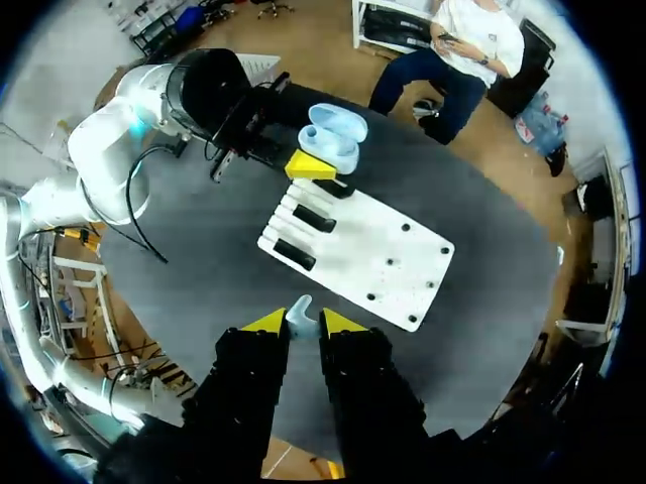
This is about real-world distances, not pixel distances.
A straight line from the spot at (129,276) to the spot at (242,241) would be 349mm long.
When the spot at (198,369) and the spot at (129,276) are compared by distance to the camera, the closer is the spot at (198,369).
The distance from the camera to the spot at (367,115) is 371mm.
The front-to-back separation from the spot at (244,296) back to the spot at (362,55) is 987mm.
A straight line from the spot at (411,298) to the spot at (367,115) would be 351mm long.
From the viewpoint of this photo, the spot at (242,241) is 357mm away.
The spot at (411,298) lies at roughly 300mm from the camera.
